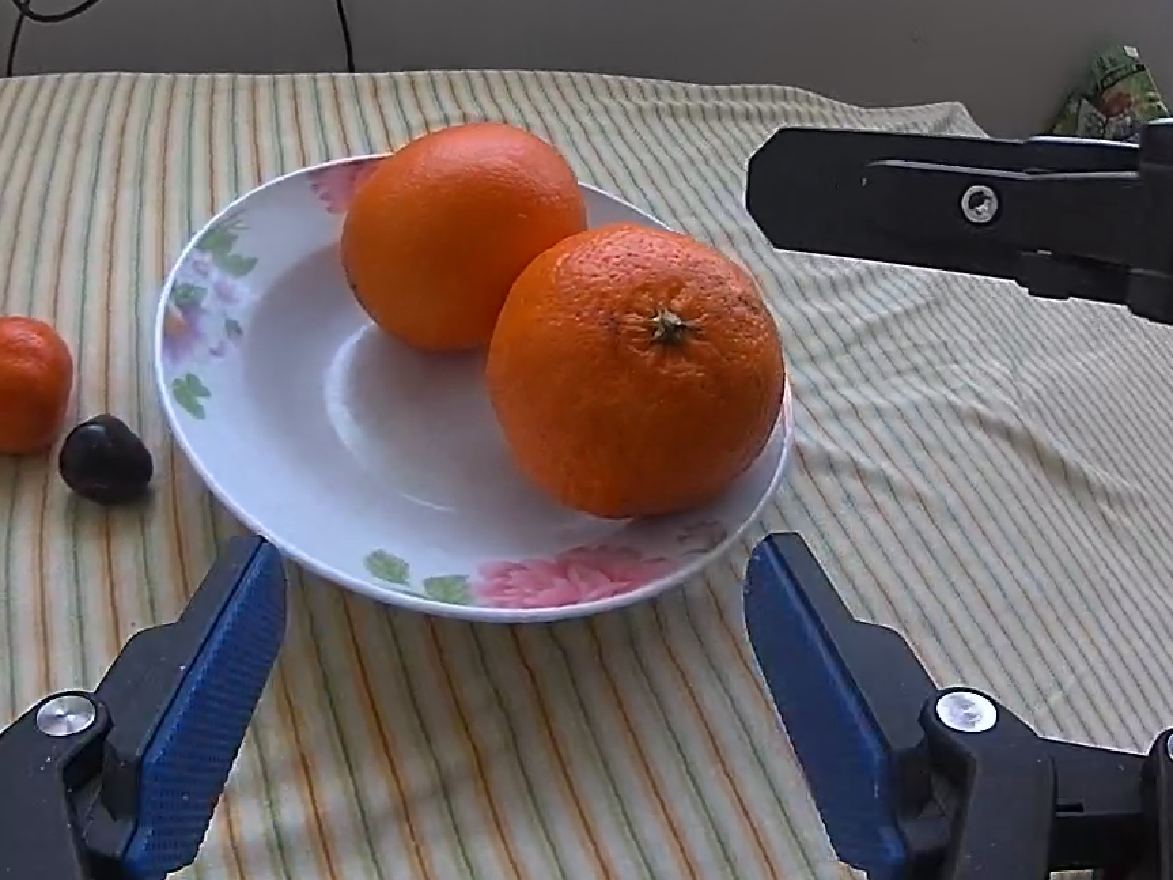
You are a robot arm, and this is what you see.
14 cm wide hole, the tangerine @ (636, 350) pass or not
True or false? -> true
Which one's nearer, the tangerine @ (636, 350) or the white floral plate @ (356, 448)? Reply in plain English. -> Comparing how far the tangerine @ (636, 350) and the white floral plate @ (356, 448) are from the camera, the nearer is the tangerine.
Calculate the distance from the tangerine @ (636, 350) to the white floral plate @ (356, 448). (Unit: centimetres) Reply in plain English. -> From the tangerine @ (636, 350) to the white floral plate @ (356, 448) it is 8.5 cm.
